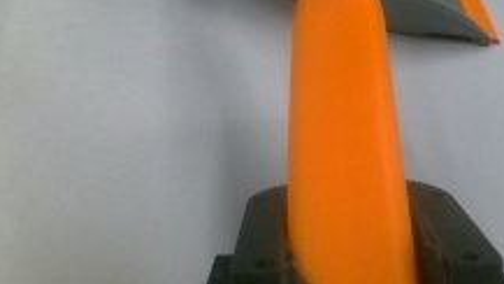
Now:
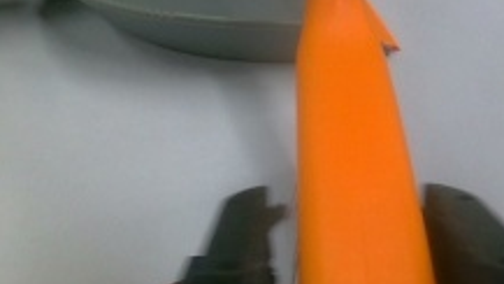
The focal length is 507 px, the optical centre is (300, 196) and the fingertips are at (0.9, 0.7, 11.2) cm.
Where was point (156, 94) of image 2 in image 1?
[257, 31]
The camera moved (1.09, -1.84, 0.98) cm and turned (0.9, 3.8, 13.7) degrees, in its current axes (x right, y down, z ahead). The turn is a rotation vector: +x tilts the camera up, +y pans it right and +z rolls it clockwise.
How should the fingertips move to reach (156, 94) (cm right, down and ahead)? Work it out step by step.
In image 1: (257, 31)
Lens distortion: small
With the camera's turn undone = (257, 31) rotated by (-0.9, -3.8, -13.7) degrees = (186, 57)
Parallax in y = 57 − 94 = -37 px
Pixels from centre = 57 − 196 = -139 px
Depth = (focal length × move down − pixels from centre × move ahead) / parallax = (507 × (-1.84) − (-139) × 0.98) / (-37) = (-932.88 − (-136.22)) / (-37) = -796.66 / (-37) = 21.5 cm
Right of the camera = (x − centre x) × depth / focal length = (156 − 300) × 21.5 / 507 = -6.1 cm
Down from the camera = (y − centre y) × depth / focal length = (94 − 196) × 21.5 / 507 = -4.3 cm
From the fingertips = (right, down, depth) − fingertips = (-6.1, -4.3, 21.5) − (0.9, 0.7, 11.2) = (-7.0, -5.0, 10.3) cm
If I closed now, would that point be between the fingertips? no
